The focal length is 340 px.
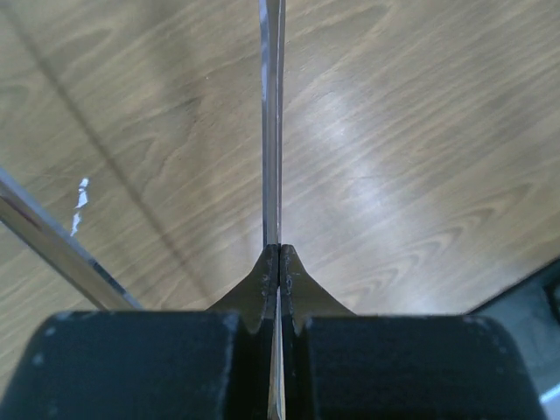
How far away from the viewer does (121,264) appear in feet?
0.774

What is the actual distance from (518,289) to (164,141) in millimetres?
311

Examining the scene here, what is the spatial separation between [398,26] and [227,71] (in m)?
0.120

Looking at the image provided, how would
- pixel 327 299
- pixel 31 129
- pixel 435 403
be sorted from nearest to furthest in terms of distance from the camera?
1. pixel 435 403
2. pixel 327 299
3. pixel 31 129

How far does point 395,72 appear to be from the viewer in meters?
0.235

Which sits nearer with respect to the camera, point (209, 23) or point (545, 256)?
point (209, 23)

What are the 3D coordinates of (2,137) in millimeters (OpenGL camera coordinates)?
(-171, 46, -206)

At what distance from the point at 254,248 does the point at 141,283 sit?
8.4 centimetres

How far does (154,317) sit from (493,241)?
0.310 meters

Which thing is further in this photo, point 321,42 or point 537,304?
point 537,304

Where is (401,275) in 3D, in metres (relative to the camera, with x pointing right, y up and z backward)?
(0.095, -0.050, -0.273)

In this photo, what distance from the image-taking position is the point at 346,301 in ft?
0.889

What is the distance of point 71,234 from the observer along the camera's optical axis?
0.226 m

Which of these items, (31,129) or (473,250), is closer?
(31,129)

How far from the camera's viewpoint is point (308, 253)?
0.256 meters

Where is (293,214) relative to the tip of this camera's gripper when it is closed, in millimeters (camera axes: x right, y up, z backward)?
(10, 16, -98)

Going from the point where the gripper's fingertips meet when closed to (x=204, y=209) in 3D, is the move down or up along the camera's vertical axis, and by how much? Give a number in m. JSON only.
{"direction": "up", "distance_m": 0.020}

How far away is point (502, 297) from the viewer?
0.962ft

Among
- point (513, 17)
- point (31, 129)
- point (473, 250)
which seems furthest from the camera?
point (473, 250)

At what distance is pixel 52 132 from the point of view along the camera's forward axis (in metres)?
0.210

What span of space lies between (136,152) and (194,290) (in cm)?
10.5

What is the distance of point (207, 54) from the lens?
21.4 centimetres

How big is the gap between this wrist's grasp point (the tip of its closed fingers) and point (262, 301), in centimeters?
6.5

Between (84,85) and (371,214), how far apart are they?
8.27 inches

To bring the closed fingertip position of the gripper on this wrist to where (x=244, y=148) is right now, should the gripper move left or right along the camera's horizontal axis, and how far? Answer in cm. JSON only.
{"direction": "left", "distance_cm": 2.4}

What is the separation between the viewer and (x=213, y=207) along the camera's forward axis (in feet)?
0.778

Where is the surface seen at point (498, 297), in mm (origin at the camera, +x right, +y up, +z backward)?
(187, -73, -294)
